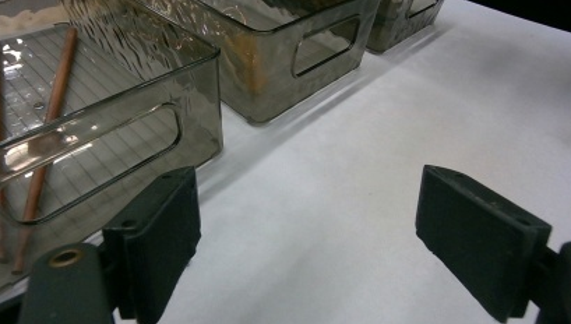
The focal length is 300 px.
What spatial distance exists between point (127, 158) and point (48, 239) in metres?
0.071

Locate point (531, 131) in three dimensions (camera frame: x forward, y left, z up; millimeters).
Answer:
(268, -218, 27)

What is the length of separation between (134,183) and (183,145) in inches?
1.33

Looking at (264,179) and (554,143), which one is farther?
(554,143)

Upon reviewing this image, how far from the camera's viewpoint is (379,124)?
0.835 feet

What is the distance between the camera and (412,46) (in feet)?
1.179

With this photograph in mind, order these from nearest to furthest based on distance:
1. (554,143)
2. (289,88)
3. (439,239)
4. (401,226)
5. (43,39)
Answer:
(439,239) < (401,226) < (289,88) < (554,143) < (43,39)

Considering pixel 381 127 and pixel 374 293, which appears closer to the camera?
pixel 374 293

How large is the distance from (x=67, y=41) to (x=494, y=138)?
1.314 ft

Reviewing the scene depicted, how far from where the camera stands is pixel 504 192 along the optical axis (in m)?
0.216

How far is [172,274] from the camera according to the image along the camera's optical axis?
78mm

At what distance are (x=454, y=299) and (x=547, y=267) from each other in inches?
4.57

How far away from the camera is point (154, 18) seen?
0.639ft

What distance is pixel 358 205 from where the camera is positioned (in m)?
0.196

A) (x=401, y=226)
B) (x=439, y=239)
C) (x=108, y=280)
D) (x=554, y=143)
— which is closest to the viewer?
(x=108, y=280)

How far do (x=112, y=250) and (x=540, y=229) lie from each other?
91 millimetres

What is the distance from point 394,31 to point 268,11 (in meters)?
0.150

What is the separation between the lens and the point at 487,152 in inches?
9.55

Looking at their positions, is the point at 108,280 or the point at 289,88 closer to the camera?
the point at 108,280

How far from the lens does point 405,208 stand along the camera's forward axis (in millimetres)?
198

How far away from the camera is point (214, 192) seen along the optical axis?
7.62 inches

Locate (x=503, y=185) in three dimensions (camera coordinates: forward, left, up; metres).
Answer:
(0.220, -0.159, -0.017)

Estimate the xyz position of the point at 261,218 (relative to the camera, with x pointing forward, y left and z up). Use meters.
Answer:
(0.184, 0.014, -0.034)
